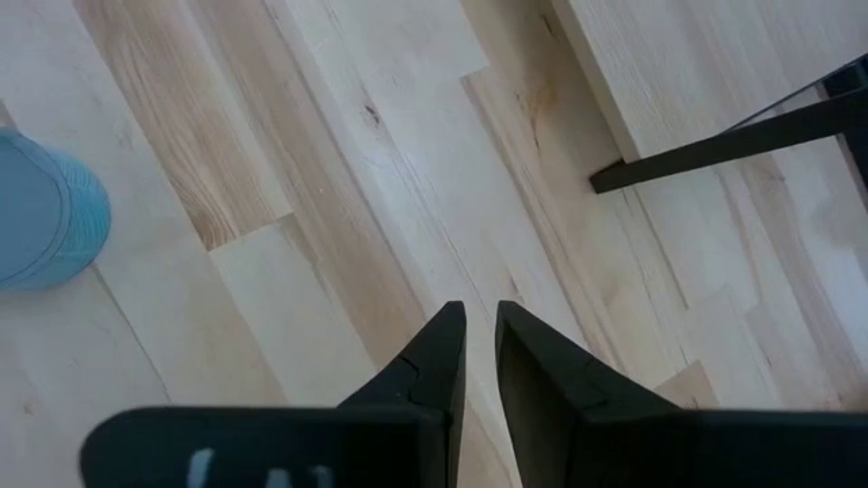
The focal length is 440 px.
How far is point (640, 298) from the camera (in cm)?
26.5
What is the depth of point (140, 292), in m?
0.201
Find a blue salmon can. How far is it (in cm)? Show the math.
Position in the image: (56, 214)
Opposite edges: (55, 151), (55, 283)
Size in the image = 283 − 151 = 132 px
Actual size ≈ 5.5 cm
Distance = focal length × actual size ÷ size in the image = 440 × 5.5 ÷ 132 = 18.3 cm
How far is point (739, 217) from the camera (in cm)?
28.4
